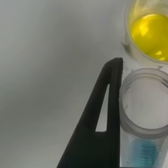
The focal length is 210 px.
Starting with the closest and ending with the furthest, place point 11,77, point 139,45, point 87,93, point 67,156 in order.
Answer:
1. point 67,156
2. point 139,45
3. point 87,93
4. point 11,77

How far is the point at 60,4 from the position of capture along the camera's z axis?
11.80 inches

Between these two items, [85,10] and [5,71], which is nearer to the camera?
[85,10]

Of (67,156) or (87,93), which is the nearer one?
(67,156)

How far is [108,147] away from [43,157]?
0.844 feet

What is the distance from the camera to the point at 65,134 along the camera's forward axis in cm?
30.3

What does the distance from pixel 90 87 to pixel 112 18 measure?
10.1 cm

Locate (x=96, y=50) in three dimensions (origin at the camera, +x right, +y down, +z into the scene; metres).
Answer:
(0.018, -0.046, 0.291)

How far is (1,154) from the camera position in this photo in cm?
32.1

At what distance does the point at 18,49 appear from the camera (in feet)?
1.027

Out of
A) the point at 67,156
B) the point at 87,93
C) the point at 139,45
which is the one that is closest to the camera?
the point at 67,156

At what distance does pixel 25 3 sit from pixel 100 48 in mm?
122

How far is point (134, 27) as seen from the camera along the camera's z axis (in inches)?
10.79

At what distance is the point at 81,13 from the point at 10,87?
142 millimetres

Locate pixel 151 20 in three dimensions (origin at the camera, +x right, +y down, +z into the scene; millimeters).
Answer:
(91, -86, 269)

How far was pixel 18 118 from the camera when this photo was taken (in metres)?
0.315

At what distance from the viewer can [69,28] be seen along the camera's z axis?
0.298m

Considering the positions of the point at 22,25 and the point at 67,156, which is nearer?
the point at 67,156

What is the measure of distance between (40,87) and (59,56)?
0.050 meters

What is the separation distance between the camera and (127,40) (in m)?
0.281

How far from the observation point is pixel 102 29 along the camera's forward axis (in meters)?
0.289

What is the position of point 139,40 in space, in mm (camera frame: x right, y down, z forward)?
(75, -59, 274)

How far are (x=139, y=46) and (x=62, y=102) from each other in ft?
0.433
